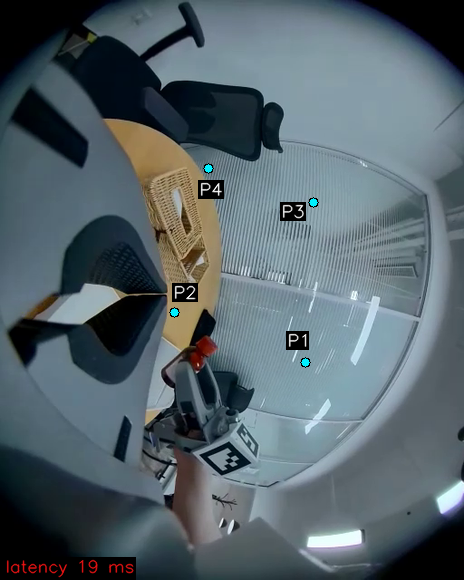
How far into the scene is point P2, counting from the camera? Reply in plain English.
18 inches or so.

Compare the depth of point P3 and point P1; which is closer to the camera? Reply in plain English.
Point P3 is nearer the lens.

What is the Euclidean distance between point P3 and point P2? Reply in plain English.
Roughly 38 inches.

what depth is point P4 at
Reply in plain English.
Approximately 32 inches.

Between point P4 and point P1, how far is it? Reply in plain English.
Close to 61 inches.

